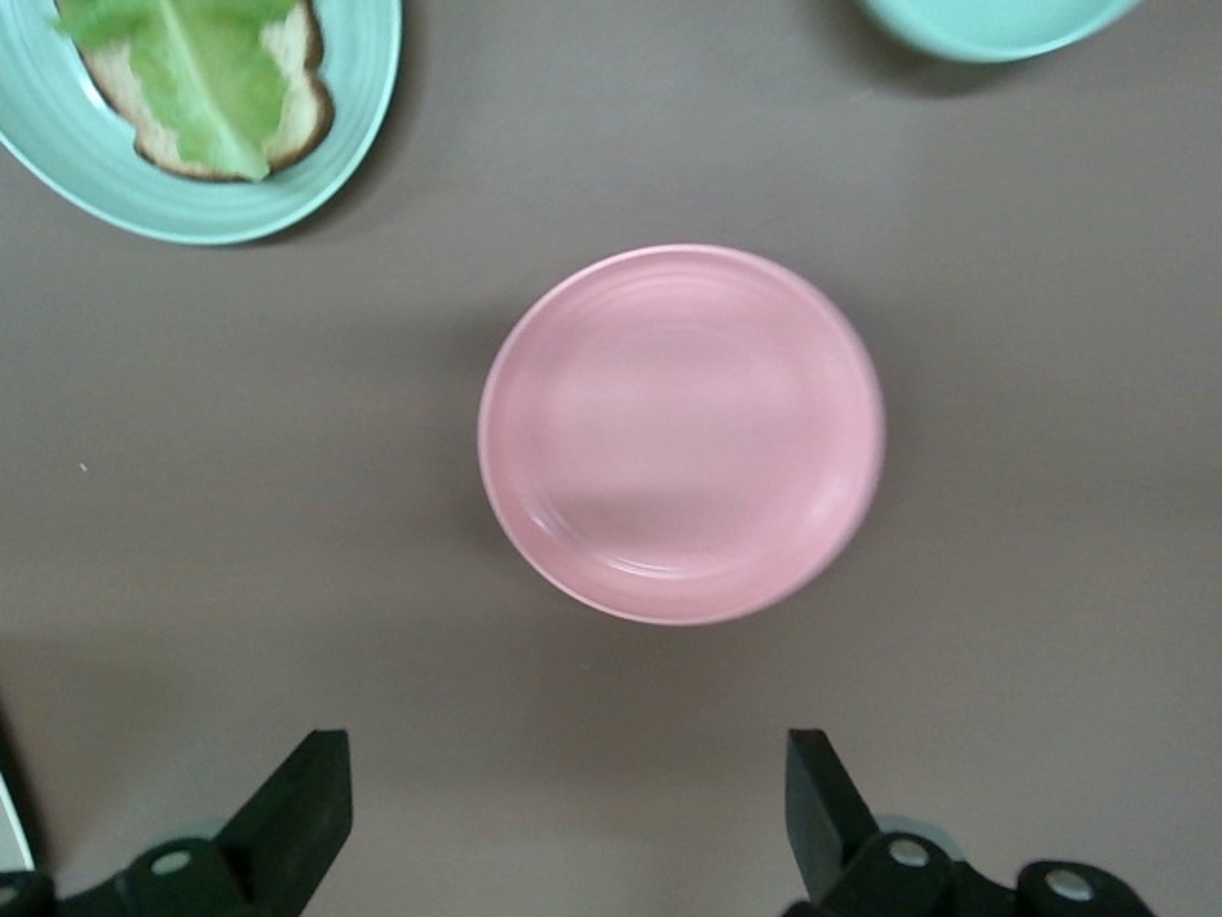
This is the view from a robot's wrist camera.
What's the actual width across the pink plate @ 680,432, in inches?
approx. 7.9 inches
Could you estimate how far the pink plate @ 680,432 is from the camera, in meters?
approx. 0.389 meters
